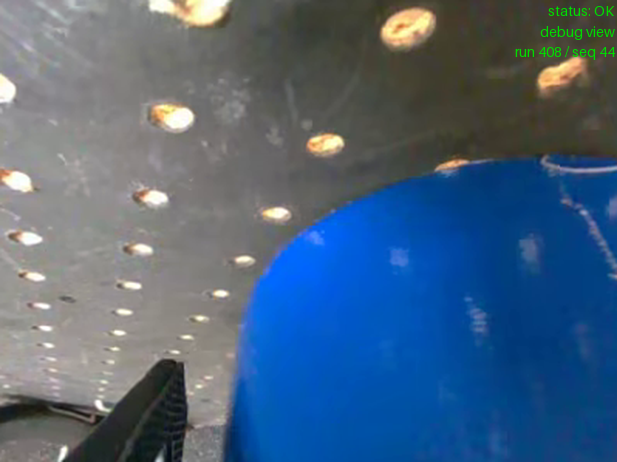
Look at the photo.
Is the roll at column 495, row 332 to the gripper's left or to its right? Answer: right
